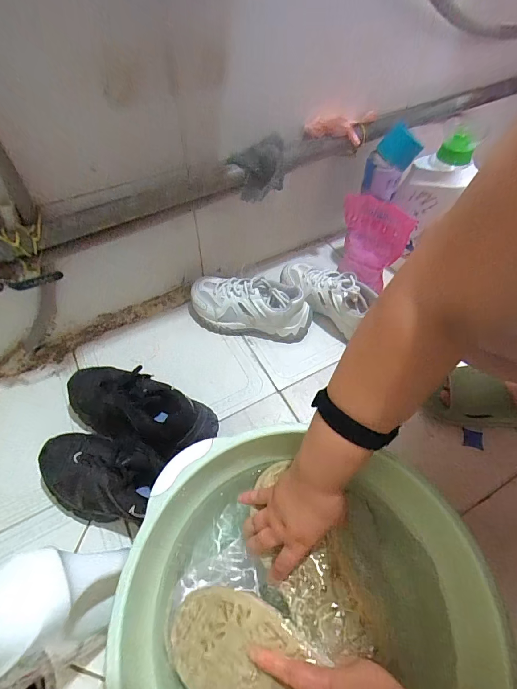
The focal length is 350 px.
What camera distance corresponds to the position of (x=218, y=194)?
22.64 inches

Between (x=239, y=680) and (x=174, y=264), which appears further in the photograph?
(x=174, y=264)

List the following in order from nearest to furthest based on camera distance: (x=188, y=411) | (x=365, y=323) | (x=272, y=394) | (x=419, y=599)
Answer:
1. (x=365, y=323)
2. (x=419, y=599)
3. (x=188, y=411)
4. (x=272, y=394)

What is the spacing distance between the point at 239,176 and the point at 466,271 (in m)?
0.41

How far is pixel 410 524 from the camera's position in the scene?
0.43 m

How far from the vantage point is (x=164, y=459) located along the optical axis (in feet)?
1.62

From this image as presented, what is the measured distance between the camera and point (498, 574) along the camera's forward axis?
0.48 metres

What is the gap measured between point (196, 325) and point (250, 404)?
20.4 centimetres

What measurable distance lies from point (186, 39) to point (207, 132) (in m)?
0.15

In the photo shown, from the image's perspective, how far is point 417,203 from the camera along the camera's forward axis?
2.175ft

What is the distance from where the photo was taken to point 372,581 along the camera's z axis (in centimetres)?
42.1

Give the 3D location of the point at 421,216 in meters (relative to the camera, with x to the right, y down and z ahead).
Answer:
(0.310, -0.244, 0.672)

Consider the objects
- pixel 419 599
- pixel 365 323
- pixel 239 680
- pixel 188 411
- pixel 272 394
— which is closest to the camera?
pixel 365 323

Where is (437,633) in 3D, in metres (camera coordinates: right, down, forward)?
(0.197, 0.319, 0.388)

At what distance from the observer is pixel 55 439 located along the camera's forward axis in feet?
1.71

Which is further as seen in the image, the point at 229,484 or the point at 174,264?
the point at 174,264

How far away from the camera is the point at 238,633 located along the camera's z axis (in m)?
0.38

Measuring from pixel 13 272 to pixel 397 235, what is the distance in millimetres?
626

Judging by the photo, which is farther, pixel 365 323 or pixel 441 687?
pixel 441 687

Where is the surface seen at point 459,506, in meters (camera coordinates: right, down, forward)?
(0.298, 0.240, 0.523)

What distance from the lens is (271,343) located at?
69.1 centimetres

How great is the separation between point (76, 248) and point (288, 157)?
363 millimetres

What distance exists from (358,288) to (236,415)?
1.048ft
